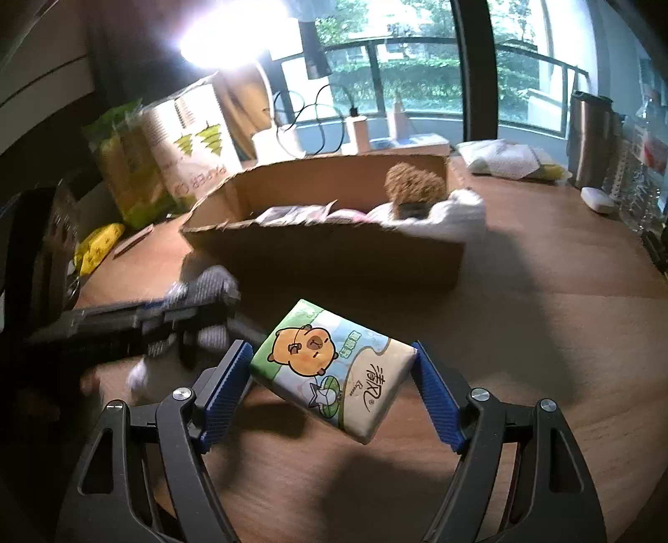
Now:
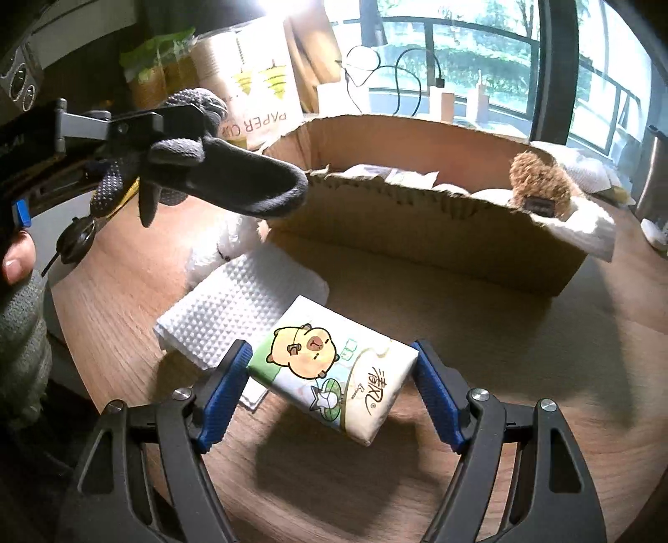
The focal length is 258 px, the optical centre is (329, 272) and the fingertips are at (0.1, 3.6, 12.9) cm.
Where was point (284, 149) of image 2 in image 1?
[213, 206]
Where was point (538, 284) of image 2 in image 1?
[430, 279]
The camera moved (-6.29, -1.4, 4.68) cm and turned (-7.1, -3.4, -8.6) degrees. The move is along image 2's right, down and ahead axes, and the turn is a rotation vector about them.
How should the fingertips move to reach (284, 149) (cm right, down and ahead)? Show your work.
Match in image 1: (213, 206)
Lens distortion: too large to triangulate
Depth: about 22.1 cm
Right of the camera: about -4.3 cm
Down from the camera: about -11.7 cm
From the fingertips = (right, down, depth) - fingertips = (-4.3, -11.7, 22.1) - (0.1, 3.6, 12.9) = (-4.4, -15.3, 9.2) cm
If I closed now, would that point be between the fingertips? no
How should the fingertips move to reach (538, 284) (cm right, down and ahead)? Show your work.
Match in image 1: (430, 279)
Lens distortion: too large to triangulate
Depth: about 13.9 cm
Right of the camera: about 14.9 cm
Down from the camera: about 0.8 cm
From the fingertips = (right, down, depth) - fingertips = (14.9, 0.8, 13.9) - (0.1, 3.6, 12.9) = (14.8, -2.8, 1.0) cm
If I closed now, would that point be between the fingertips? no
